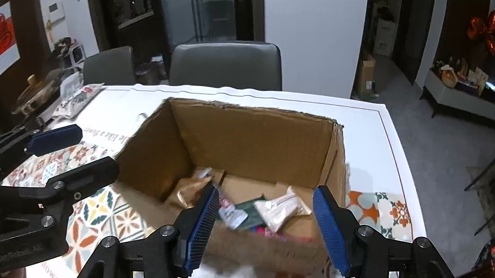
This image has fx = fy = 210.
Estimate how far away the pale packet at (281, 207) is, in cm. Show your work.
Real size: about 5.9 cm
Endpoints: (262, 219), (300, 197)
Size in the image = sqrt((300 - 262)^2 + (219 - 197)^2) = 44 px
Depth = focal length * real size / size in the image = 210 * 5.9 / 44 = 28.2 cm
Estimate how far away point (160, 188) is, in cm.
27.4
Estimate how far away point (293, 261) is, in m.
0.173
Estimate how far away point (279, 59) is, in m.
0.577
